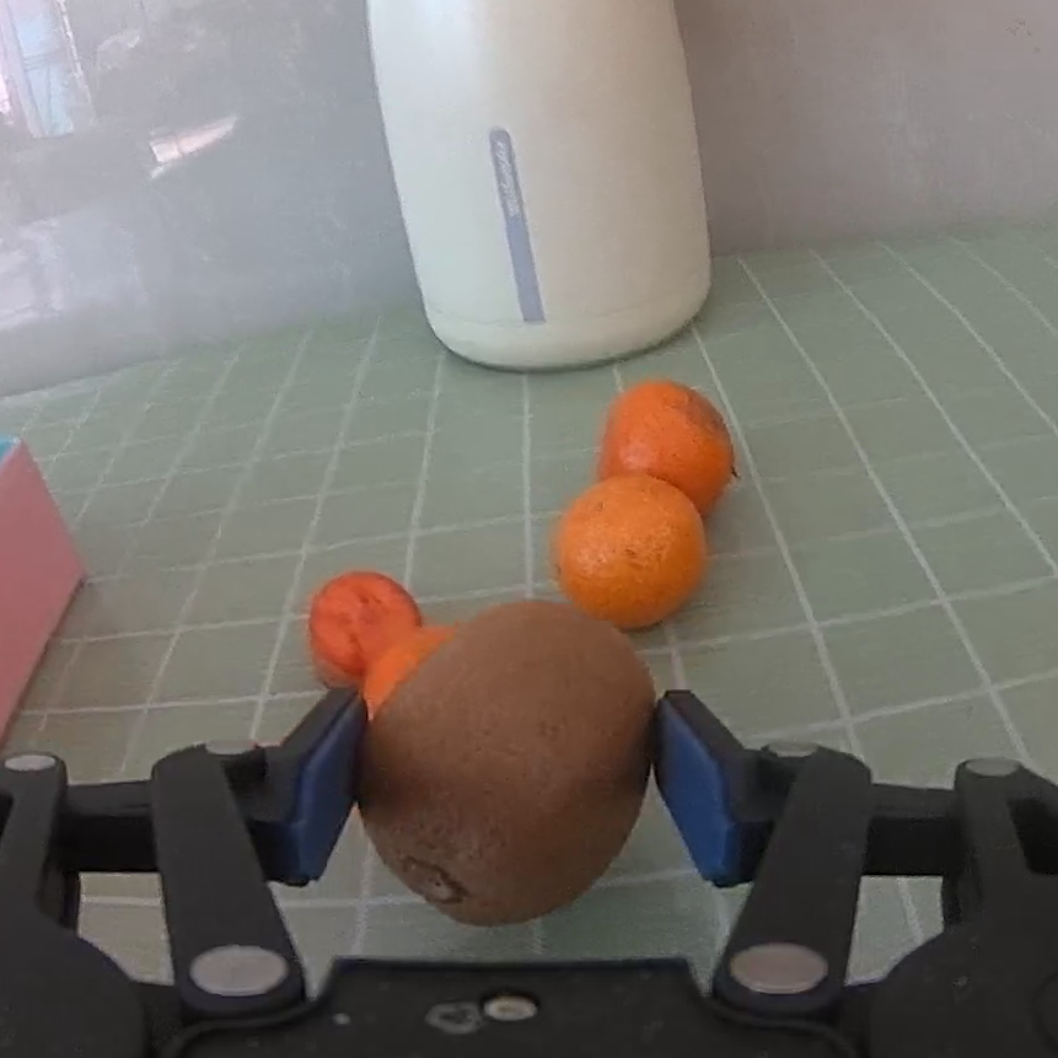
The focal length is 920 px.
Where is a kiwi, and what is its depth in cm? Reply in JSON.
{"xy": [503, 785], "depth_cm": 11.4}
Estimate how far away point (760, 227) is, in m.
0.460
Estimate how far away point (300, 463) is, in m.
0.345
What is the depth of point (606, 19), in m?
0.303
